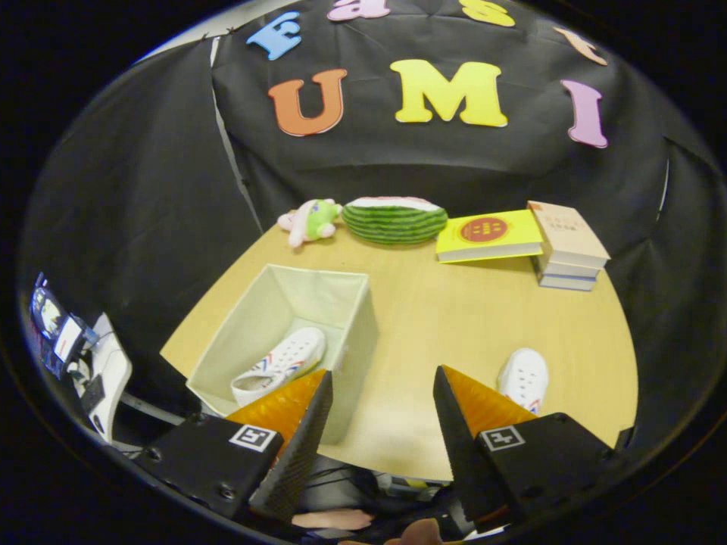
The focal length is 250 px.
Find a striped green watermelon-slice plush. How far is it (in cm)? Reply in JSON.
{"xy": [392, 220], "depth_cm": 60.7}
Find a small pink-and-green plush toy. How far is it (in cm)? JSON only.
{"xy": [307, 222], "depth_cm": 67.9}
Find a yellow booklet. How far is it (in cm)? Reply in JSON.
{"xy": [489, 235], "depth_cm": 56.6}
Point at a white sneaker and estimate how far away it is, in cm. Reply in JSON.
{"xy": [294, 356], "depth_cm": 37.1}
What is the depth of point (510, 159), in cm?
63.4
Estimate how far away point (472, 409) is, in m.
0.094
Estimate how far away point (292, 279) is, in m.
0.400
